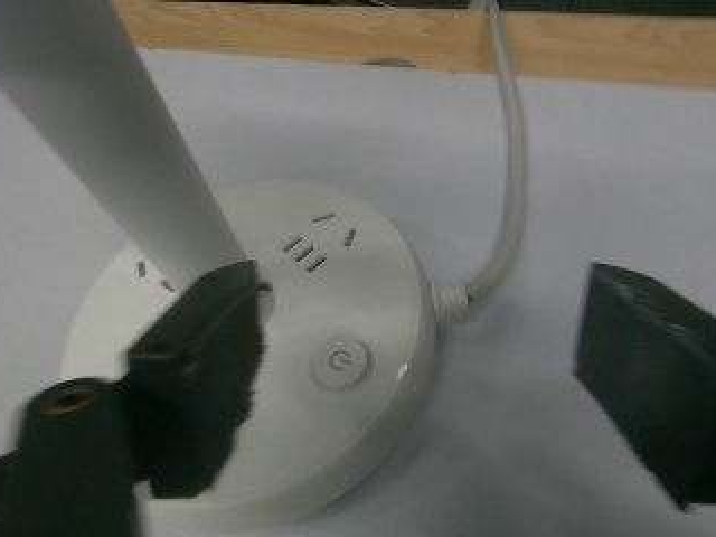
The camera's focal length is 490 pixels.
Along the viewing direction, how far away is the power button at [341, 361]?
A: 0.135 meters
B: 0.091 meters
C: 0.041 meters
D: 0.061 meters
A: 0.135 meters

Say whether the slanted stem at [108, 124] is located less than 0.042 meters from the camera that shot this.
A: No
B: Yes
A: No

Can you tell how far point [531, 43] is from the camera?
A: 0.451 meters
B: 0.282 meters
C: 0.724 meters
B: 0.282 meters

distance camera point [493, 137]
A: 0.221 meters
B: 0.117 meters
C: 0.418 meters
A: 0.221 meters

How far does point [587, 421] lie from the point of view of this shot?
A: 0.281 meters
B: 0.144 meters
B: 0.144 meters

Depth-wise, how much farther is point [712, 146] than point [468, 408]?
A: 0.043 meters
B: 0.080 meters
A: 0.043 meters

